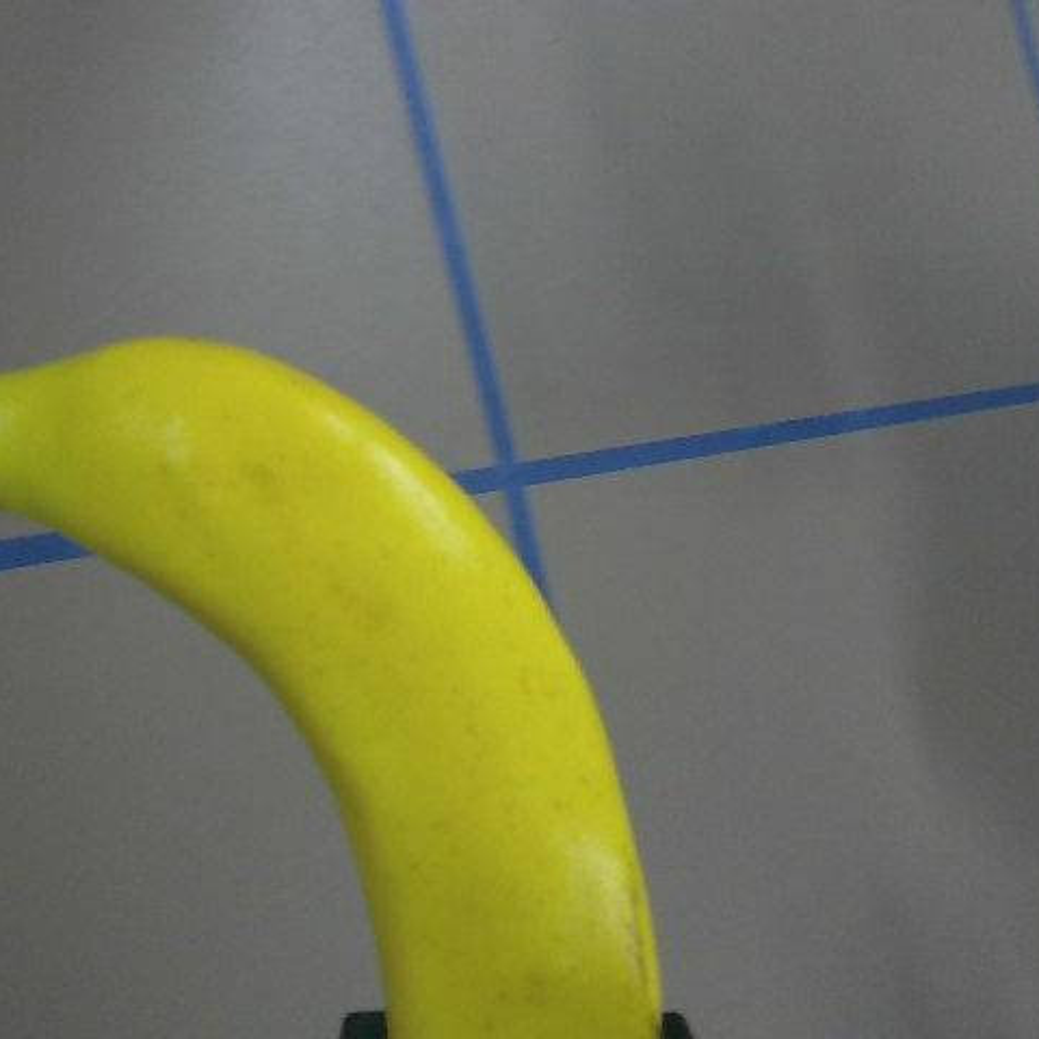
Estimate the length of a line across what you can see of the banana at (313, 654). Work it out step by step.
Physical size ≈ 12.5 cm
Edges: (19, 371), (658, 986)
Apparent size = sqrt((658 - 19)^2 + (986 - 371)^2) = 887 px
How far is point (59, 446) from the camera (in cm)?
13.5
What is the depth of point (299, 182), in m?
0.396
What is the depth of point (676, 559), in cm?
45.5
